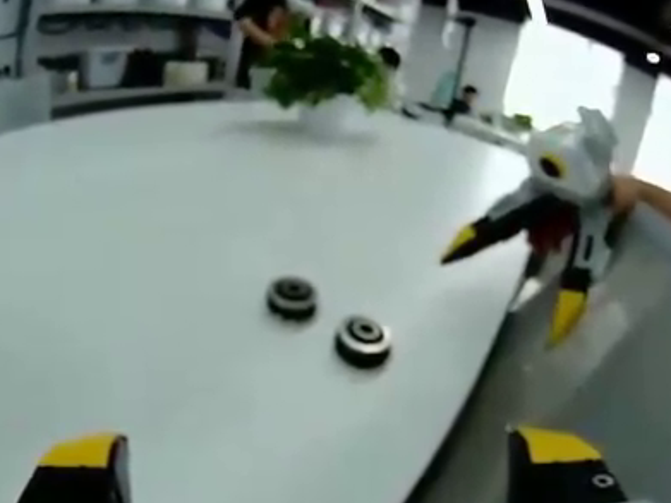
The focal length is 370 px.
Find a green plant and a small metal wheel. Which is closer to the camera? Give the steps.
Green plant: at (320, 69), depth ≈ 79.9 cm
Small metal wheel: at (361, 342), depth ≈ 26.5 cm
Comparison: 26.5 < 79.9
Closer: small metal wheel
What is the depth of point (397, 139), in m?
1.108
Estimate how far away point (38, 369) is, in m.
0.200
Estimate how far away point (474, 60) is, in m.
4.222
